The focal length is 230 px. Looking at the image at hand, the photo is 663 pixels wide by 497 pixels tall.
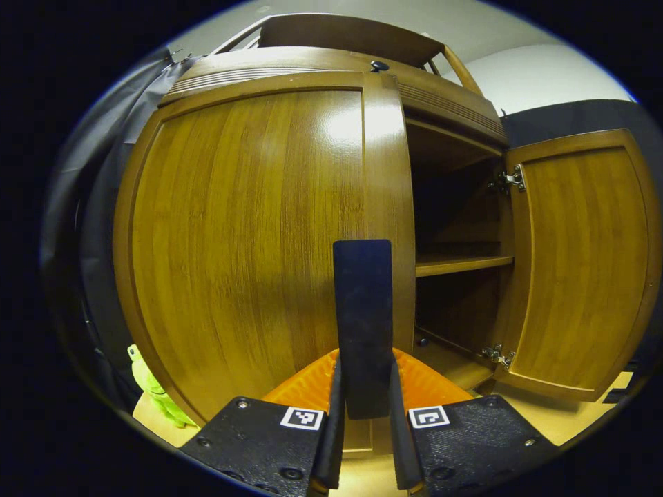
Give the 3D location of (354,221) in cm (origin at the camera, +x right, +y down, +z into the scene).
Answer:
(1.6, -2.1, 15.0)

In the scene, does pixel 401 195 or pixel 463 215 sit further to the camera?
pixel 463 215

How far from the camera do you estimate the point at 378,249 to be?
0.107 metres

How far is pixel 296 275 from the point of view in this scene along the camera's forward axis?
152mm

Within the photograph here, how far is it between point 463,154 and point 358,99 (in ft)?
0.807

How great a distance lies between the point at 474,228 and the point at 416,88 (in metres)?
0.304

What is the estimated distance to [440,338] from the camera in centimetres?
48.1

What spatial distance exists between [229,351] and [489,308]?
0.417 m

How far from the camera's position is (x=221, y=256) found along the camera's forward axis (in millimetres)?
151

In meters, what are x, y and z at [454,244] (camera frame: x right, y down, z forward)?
(0.257, -0.012, 0.413)

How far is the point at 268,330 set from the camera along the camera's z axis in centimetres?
15.2

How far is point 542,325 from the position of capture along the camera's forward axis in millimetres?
201

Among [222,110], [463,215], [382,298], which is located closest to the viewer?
[382,298]

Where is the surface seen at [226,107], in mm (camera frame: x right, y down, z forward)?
(-101, -142, 142)

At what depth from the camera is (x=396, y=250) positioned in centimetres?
14.5

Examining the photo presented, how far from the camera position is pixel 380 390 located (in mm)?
106

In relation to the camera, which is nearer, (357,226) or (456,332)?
(357,226)

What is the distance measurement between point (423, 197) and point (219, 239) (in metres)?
0.498

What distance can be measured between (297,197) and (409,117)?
19.8 centimetres

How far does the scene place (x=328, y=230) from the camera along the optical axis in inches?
5.97

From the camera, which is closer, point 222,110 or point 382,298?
point 382,298

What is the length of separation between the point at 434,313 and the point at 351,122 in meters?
0.534

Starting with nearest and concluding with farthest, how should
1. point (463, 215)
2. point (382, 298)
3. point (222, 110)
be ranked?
1. point (382, 298)
2. point (222, 110)
3. point (463, 215)
